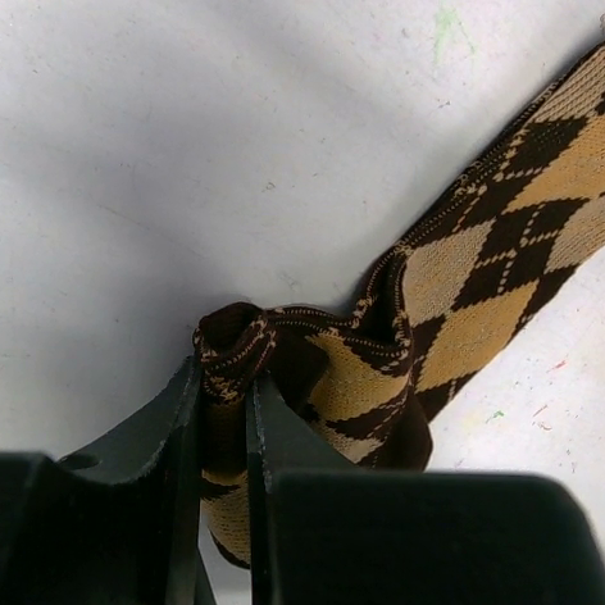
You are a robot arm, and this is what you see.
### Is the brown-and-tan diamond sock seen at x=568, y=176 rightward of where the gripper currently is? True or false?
True

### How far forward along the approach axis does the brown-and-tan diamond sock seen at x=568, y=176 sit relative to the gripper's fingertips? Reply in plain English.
Depth-wise, along the approach, the brown-and-tan diamond sock seen at x=568, y=176 lies in front of the fingers by 2.5 inches.

